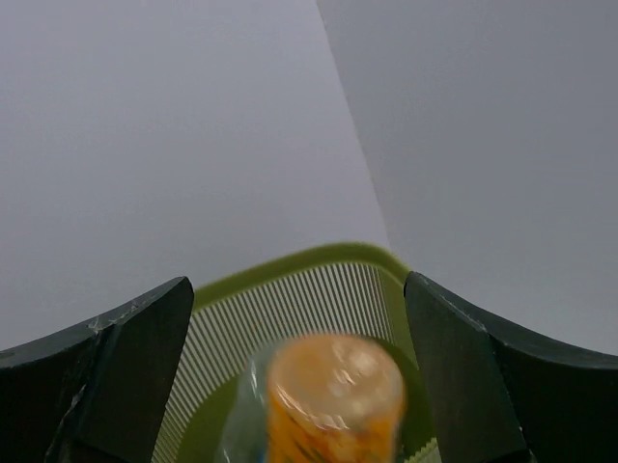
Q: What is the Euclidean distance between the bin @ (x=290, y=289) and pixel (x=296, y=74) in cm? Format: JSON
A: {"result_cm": 28.5}
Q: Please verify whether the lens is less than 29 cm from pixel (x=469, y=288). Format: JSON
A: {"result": false}
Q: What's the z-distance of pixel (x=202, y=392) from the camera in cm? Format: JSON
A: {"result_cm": 36.0}
